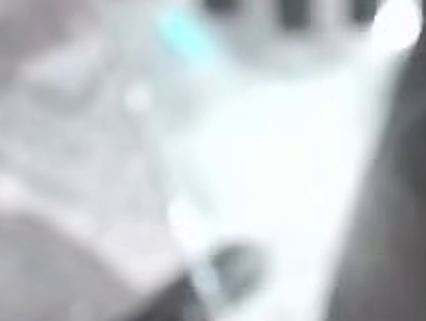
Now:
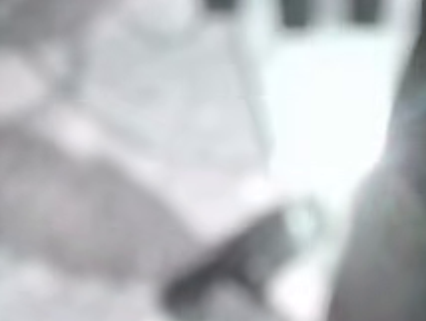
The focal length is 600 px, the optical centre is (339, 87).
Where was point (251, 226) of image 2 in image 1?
[187, 273]
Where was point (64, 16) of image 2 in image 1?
out of view
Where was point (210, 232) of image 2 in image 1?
[143, 282]
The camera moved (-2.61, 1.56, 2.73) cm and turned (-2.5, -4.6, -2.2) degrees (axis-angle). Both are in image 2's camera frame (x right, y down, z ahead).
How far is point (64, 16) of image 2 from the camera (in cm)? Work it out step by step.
Match in image 1: out of view, so can't triangulate
Depth by eye ≈ 52.3 cm
